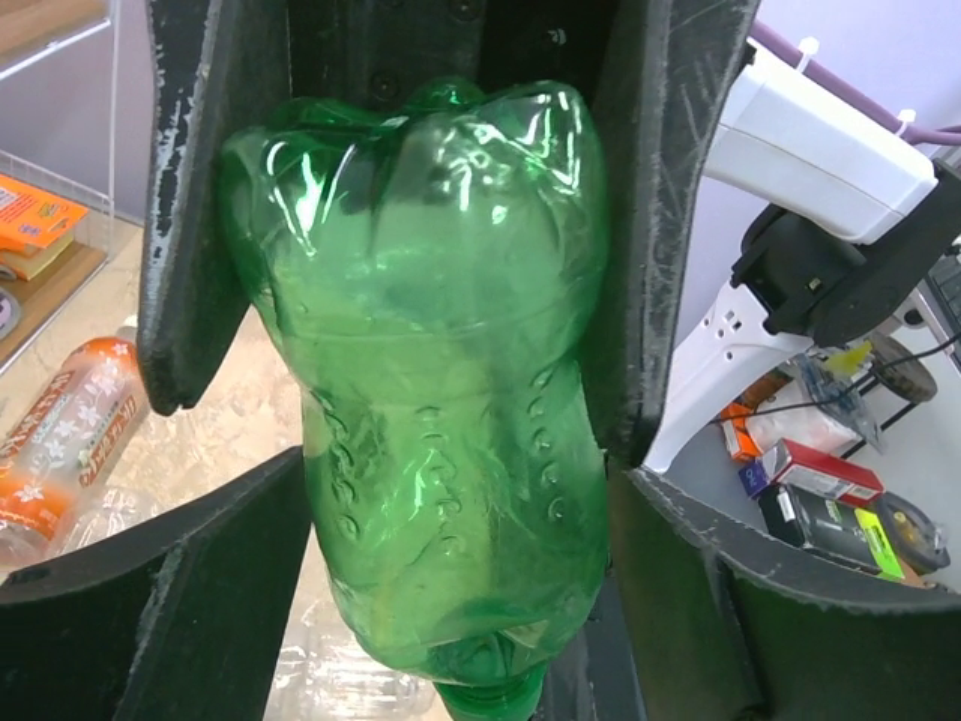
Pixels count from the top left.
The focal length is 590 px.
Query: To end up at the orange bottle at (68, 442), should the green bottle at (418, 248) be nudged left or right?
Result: left
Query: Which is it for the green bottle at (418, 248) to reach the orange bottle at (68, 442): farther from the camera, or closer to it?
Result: farther
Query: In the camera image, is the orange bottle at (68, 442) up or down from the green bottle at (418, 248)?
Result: down
